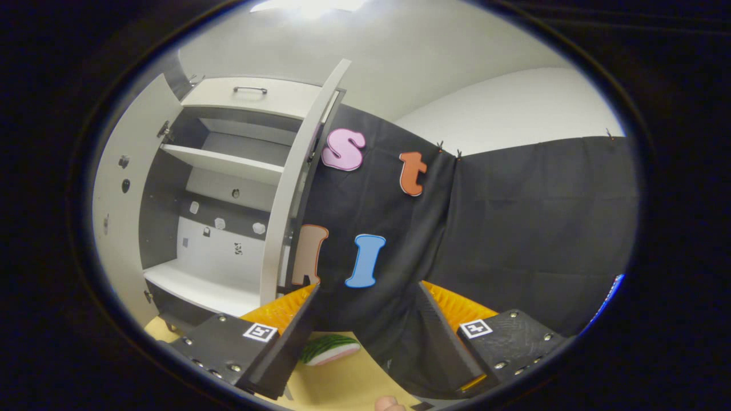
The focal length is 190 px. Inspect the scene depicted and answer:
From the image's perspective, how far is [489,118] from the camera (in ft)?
2.58

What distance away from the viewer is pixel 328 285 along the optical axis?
2.858 ft

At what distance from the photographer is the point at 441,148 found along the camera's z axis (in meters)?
0.96

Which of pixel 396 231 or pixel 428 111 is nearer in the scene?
pixel 396 231

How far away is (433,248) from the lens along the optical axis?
975 millimetres

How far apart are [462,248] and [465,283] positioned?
0.20m

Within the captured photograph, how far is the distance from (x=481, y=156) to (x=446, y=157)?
0.717ft

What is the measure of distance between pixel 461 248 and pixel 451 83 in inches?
51.20

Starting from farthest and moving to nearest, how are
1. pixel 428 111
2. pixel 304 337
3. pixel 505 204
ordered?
pixel 428 111 → pixel 505 204 → pixel 304 337

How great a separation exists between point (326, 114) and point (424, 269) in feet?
3.23

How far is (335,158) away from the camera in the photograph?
775mm

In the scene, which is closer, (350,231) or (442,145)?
(350,231)

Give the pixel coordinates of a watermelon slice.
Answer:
(330,349)

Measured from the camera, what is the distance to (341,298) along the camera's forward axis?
91.4cm

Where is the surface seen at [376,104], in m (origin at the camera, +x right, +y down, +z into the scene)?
(0.088, -1.107, 1.431)

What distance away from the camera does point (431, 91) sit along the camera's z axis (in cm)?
110.4

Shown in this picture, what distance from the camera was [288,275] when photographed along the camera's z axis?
1.259 feet

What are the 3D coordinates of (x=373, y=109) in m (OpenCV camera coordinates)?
(0.065, -1.099, 1.532)
